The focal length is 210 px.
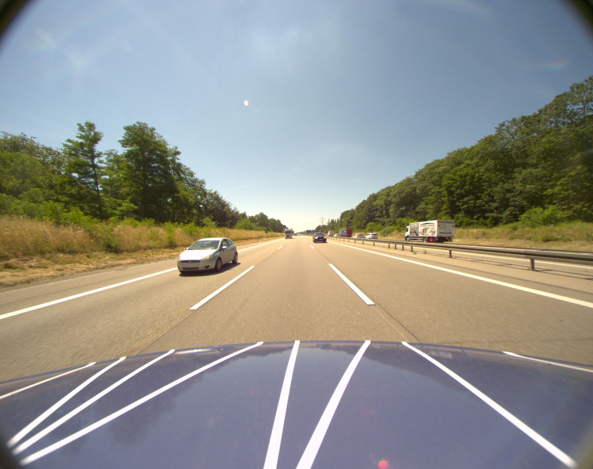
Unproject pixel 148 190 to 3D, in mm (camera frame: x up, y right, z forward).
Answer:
(7626, -24629, 34307)

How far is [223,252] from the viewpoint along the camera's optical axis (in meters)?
9.66

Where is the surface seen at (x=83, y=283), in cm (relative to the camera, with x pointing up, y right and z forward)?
(-183, -839, 816)

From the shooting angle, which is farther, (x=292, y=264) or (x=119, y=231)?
(x=119, y=231)

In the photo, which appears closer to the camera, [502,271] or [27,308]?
[27,308]

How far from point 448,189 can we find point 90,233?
66736mm

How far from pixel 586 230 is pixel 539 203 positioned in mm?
22768

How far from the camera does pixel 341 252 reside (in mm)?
17665

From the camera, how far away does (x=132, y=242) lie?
15.4 metres

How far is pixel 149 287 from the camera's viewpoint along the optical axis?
710 cm

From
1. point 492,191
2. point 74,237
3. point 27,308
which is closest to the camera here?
point 27,308

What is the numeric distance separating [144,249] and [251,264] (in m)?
10.3

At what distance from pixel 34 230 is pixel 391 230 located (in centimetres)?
7340

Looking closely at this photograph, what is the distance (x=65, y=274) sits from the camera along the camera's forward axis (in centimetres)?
937

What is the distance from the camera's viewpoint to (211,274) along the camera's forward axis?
30.1 ft

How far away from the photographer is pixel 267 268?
10250 mm

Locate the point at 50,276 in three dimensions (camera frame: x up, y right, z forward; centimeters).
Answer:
(-167, -1030, 869)

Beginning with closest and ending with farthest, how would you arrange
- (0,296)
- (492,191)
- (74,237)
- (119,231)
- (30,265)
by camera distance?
(0,296) → (30,265) → (74,237) → (119,231) → (492,191)

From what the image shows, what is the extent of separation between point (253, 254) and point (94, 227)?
34.4 ft

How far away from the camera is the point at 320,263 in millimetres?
11224

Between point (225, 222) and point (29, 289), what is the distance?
73164 mm

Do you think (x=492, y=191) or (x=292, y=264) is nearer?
(x=292, y=264)

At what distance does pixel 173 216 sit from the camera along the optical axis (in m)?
40.0
